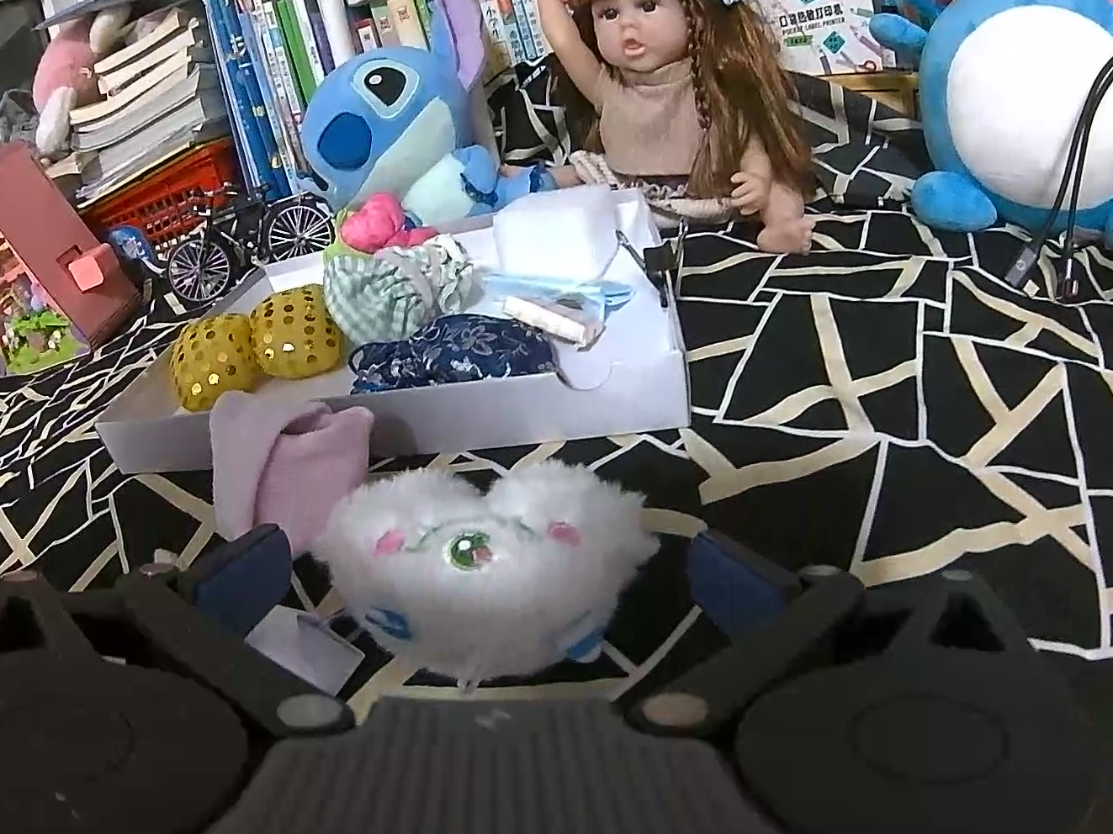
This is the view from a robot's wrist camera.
From where the picture was taken, the fluffy white plush at pixel (x=476, y=586) is about 0.151 meters away.
The physical length of the fluffy white plush at pixel (x=476, y=586) comes to roughly 0.088 meters.
Looking at the pale lilac cloth at pixel (x=284, y=461) and the white shallow box at pixel (x=630, y=385), the one further back is the white shallow box.
